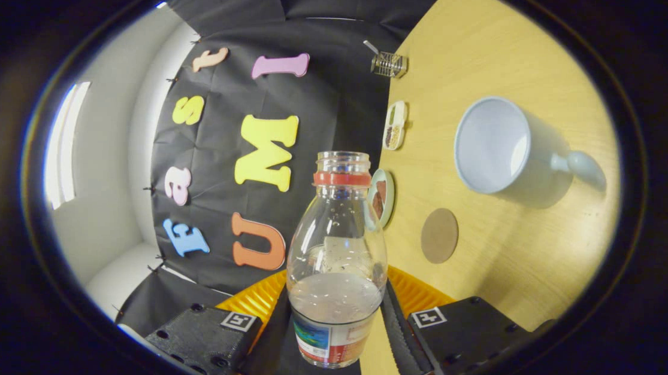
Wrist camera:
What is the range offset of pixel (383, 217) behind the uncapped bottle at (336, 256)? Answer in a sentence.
Subtracting the depth of the uncapped bottle at (336, 256) from that of pixel (383, 217) gives 43.5 centimeters.
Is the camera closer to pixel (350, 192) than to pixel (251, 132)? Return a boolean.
true
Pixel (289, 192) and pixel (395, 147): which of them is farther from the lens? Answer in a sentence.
Of pixel (289, 192) and pixel (395, 147), the more remote from the camera is pixel (289, 192).
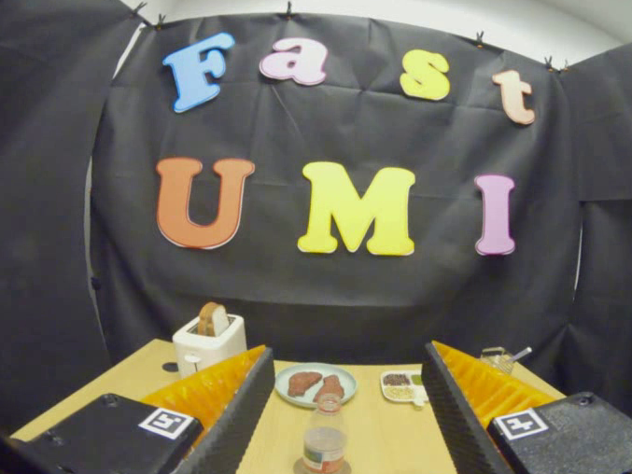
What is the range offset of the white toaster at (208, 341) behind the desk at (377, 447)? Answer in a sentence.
Subtracting the depth of the desk at (377, 447) from that of the white toaster at (208, 341) gives 15.3 centimeters.
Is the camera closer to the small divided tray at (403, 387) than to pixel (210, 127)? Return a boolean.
true
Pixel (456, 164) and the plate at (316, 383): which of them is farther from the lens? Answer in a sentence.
Of pixel (456, 164) and the plate at (316, 383), the more remote from the camera is pixel (456, 164).
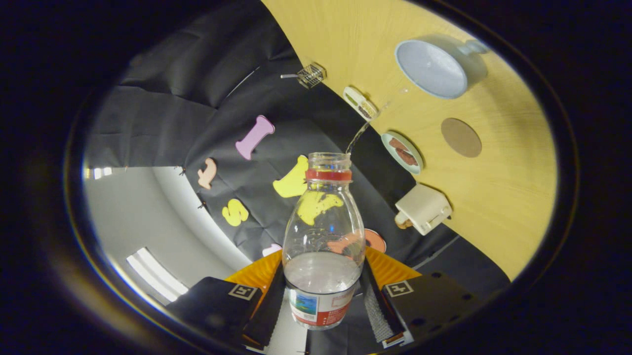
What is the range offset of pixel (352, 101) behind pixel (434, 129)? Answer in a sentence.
Subtracting the depth of pixel (434, 129) from that of pixel (352, 101) gives 25.5 centimeters.
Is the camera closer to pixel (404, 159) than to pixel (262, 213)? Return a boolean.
true
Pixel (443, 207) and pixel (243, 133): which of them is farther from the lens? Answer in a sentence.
Of pixel (443, 207) and pixel (243, 133), the more remote from the camera is pixel (243, 133).
